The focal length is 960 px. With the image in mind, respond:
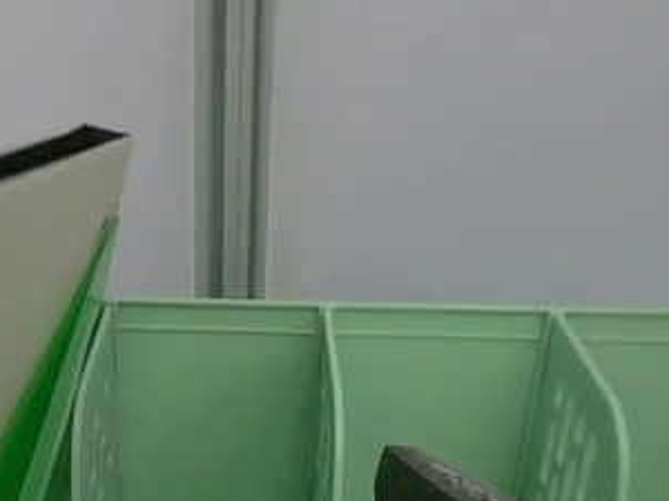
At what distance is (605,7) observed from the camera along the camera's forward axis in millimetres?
438

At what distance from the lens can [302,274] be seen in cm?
54.2

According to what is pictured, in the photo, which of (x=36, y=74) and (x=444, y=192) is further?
(x=444, y=192)

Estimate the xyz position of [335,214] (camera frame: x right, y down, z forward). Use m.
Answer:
(-0.002, -0.018, 0.522)

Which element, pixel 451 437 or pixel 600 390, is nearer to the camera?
pixel 600 390

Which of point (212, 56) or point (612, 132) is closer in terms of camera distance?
point (612, 132)

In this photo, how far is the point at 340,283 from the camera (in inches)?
20.98

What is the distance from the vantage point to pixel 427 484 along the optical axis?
0.428 ft

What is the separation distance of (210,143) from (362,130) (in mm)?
79

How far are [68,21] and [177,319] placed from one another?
0.487 feet

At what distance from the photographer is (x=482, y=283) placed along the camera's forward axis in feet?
1.632

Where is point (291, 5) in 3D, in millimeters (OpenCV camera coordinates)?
(-24, -121, 497)

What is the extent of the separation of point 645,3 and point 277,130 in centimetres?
17.9

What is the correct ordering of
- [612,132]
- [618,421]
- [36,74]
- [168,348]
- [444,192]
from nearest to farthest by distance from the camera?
[618,421]
[168,348]
[36,74]
[612,132]
[444,192]

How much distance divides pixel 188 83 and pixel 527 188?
17.2 cm

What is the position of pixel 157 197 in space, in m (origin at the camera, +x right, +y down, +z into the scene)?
(-0.092, -0.028, 0.491)

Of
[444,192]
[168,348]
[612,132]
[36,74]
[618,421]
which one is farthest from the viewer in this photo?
[444,192]

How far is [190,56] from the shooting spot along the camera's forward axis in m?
0.495

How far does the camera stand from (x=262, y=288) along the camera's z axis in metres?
0.551

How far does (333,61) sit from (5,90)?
6.88 inches

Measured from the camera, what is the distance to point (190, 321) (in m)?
0.351

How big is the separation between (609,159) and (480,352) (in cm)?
13.4

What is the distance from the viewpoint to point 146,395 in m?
0.355
